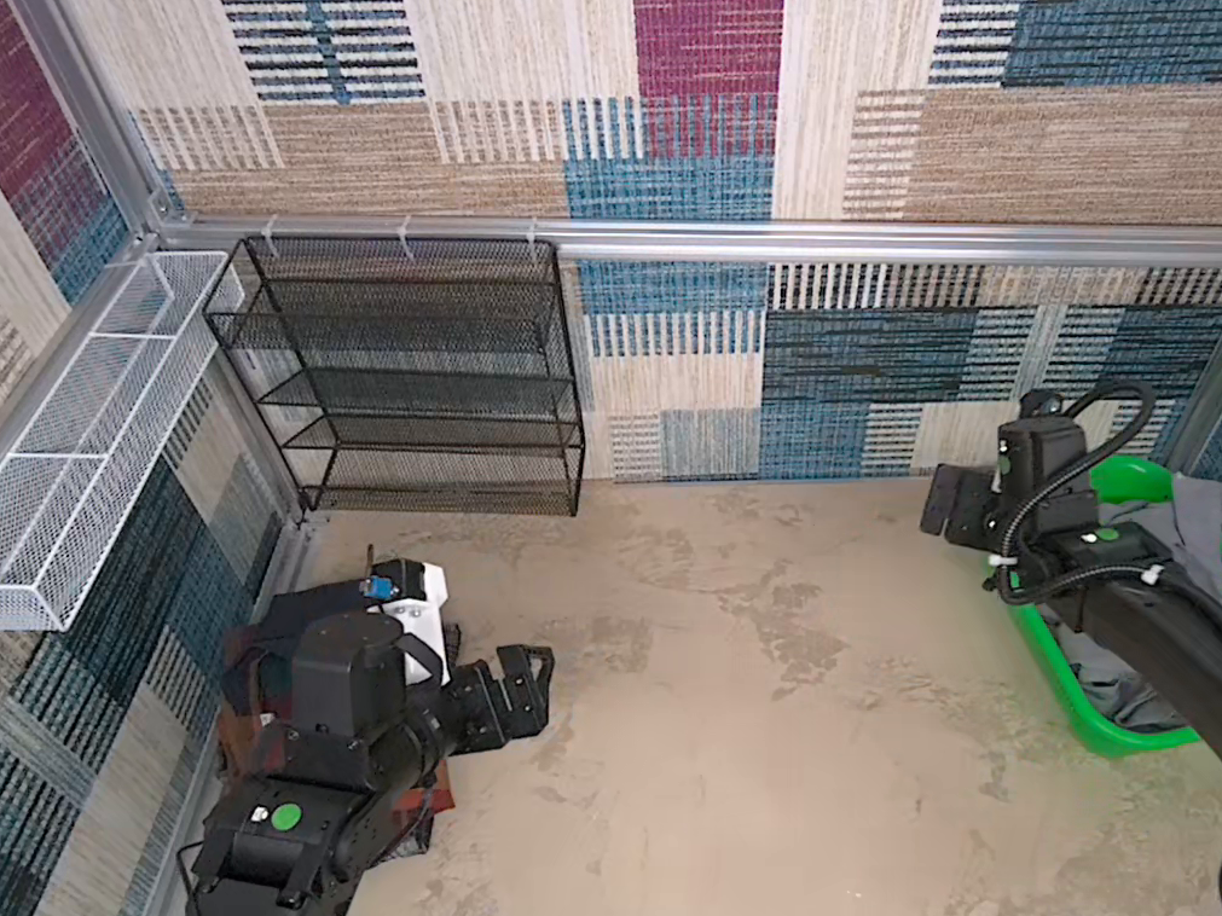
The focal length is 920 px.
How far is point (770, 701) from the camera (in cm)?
102.4
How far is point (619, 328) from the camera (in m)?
1.09
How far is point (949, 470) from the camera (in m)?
0.83
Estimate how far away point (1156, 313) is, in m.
1.09
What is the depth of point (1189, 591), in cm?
58.6
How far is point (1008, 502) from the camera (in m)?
0.73
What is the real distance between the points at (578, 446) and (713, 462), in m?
0.20
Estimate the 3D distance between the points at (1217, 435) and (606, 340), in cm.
79.0
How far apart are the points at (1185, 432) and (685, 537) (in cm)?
66.7
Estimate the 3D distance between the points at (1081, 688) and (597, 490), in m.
0.66
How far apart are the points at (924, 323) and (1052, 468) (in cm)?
46.7
